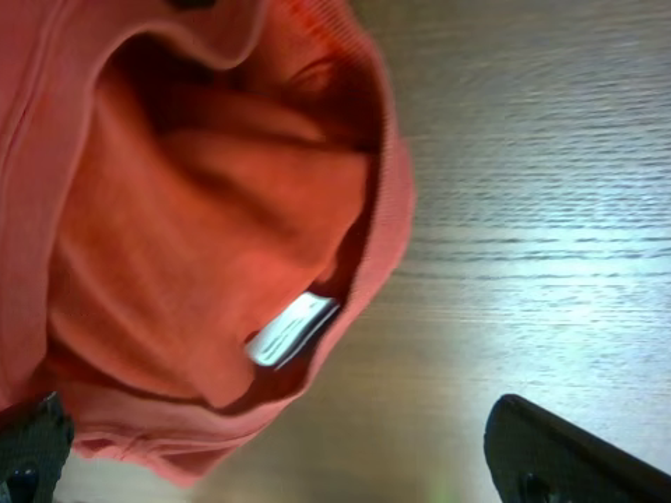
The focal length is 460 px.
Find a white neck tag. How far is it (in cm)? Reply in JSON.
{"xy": [278, 341], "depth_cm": 15.9}
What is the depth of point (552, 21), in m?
0.143
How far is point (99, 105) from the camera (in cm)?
12.0
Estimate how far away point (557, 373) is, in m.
0.233
